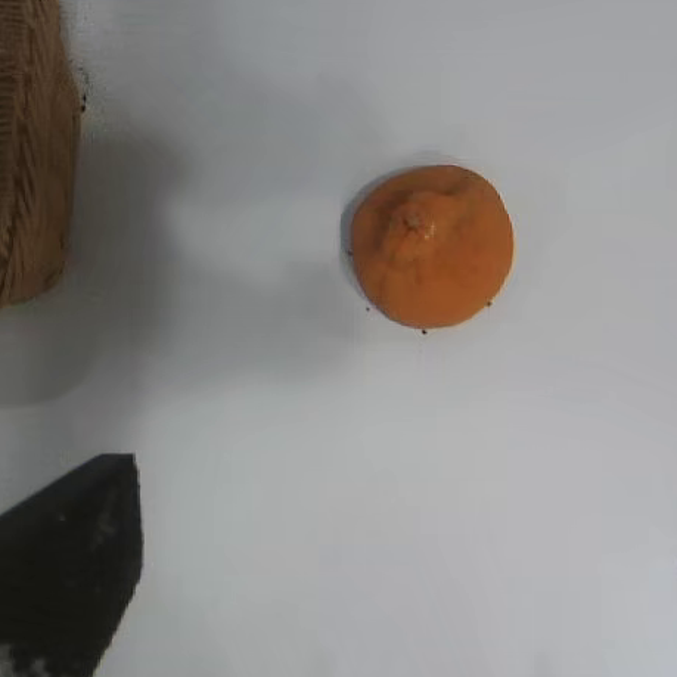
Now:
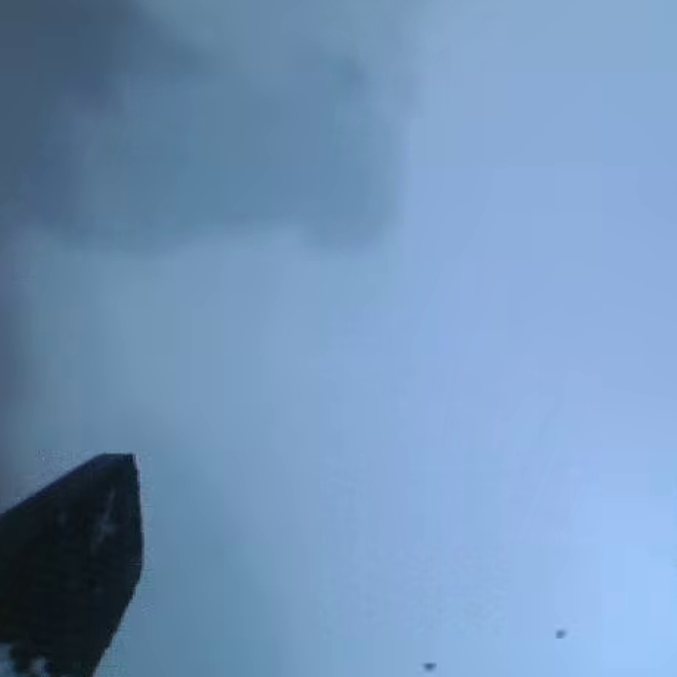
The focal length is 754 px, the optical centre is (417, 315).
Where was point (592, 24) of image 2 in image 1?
out of view
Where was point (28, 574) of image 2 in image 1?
on the gripper
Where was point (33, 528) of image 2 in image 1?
on the gripper
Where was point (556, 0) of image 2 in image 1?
out of view
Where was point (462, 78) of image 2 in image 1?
out of view
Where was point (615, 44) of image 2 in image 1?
out of view
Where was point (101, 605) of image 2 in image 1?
on the gripper
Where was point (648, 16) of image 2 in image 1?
out of view
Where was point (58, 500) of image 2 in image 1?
on the gripper
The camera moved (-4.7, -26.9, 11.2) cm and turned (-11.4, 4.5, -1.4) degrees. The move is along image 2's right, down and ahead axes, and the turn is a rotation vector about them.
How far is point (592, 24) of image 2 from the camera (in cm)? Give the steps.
Match in image 1: out of view, so can't triangulate
Depth ≈ 26.0 cm
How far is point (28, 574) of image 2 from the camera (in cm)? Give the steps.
Match in image 1: it moves with the camera, so can't triangulate
Depth ≈ 8.9 cm
